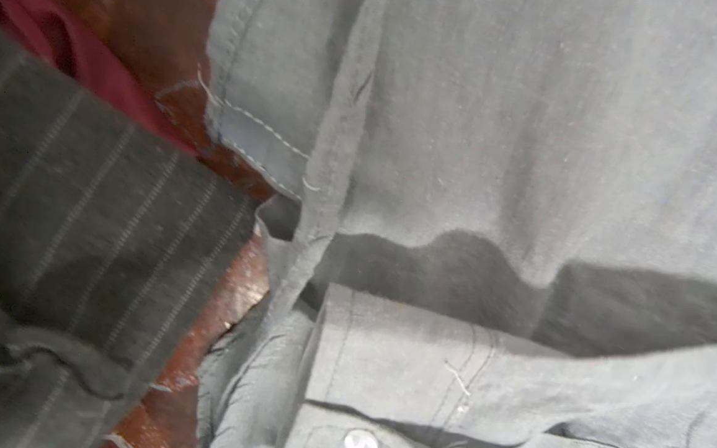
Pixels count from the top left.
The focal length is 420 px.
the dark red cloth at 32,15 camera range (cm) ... 13.1
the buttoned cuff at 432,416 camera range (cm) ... 14.5
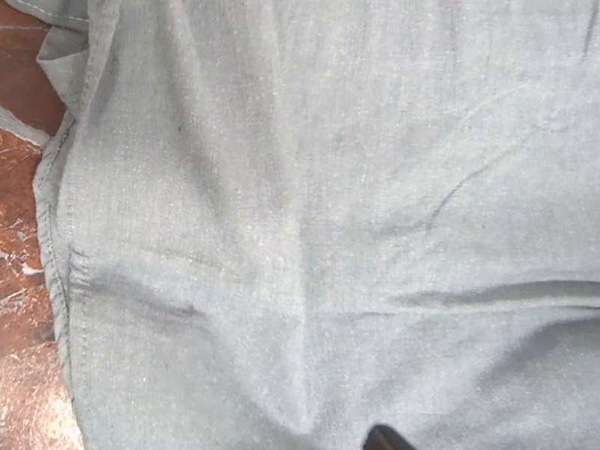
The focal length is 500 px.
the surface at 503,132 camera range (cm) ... 26.5
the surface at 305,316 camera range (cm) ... 24.1
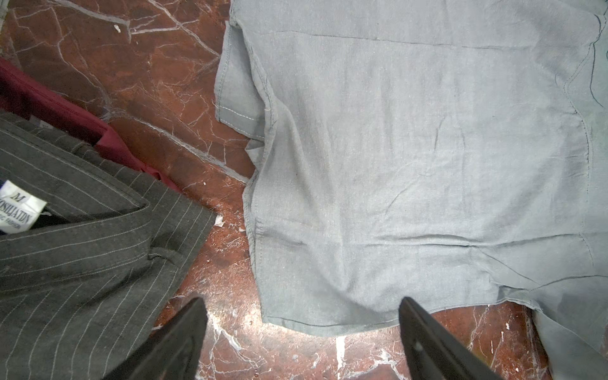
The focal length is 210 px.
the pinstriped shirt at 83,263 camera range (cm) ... 14.9
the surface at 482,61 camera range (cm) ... 31.2
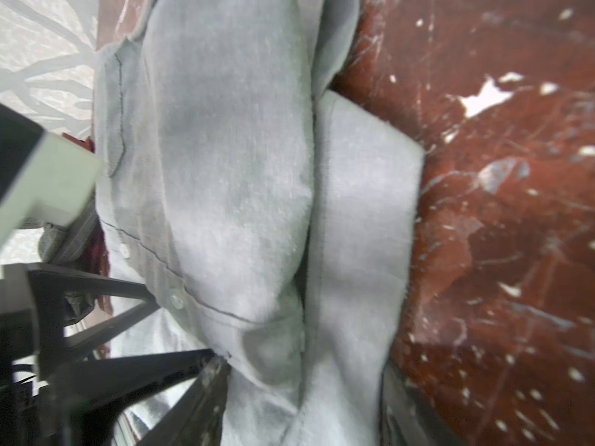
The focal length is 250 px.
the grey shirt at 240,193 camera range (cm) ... 9.4
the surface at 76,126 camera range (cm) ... 59.2
